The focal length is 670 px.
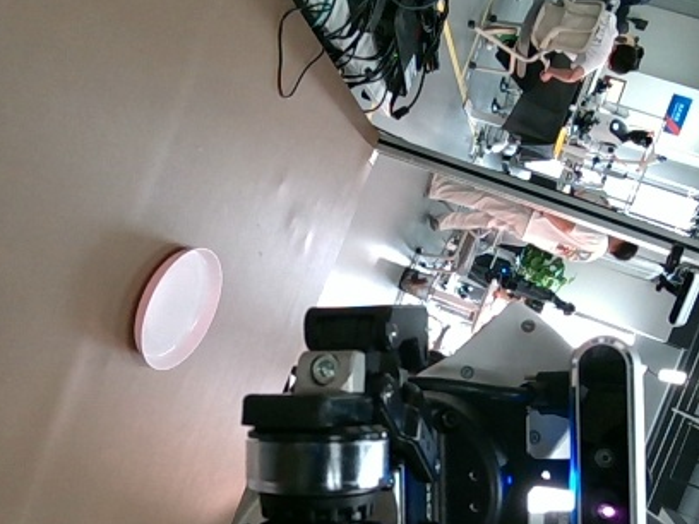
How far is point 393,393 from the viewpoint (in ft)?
0.659

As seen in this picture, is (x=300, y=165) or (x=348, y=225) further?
(x=348, y=225)

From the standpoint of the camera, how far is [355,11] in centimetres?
105.6

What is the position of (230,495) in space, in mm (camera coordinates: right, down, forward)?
(-250, 490, 1359)

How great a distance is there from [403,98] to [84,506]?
0.918 m

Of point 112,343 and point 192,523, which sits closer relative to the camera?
point 112,343

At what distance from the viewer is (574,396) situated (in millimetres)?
226

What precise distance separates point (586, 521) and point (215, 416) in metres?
1.008

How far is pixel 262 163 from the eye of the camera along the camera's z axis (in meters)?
0.998

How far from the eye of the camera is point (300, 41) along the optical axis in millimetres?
976

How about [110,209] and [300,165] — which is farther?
[300,165]

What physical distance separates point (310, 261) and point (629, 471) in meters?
1.106

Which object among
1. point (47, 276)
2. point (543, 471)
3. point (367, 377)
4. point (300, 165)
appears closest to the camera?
point (367, 377)

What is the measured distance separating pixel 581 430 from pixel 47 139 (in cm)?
55.5

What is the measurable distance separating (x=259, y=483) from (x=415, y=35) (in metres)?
1.157

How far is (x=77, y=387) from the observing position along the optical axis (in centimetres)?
78.0

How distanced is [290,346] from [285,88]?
1.879ft

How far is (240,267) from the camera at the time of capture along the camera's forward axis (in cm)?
104.9

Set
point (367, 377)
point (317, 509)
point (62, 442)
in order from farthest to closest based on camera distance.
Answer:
point (62, 442) → point (367, 377) → point (317, 509)

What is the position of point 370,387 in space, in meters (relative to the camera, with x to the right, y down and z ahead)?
(0.006, 0.038, 0.196)

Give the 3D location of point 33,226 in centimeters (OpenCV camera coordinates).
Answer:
(-29.5, -3.2, 63.7)

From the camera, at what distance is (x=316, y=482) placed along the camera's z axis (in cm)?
16.5

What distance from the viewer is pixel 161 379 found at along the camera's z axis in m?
0.944
